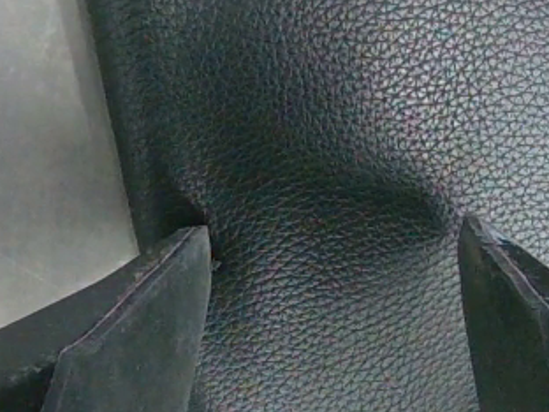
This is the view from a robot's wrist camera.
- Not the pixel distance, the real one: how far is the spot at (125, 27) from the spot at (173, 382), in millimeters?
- About 67 millimeters.
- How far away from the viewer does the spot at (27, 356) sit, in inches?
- About 3.2 inches.
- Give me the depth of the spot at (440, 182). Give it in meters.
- About 0.147 meters.
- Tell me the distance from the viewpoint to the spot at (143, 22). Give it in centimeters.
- About 13.0 centimeters.
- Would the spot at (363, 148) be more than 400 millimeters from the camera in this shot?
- No.
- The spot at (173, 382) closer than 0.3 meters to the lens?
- Yes.
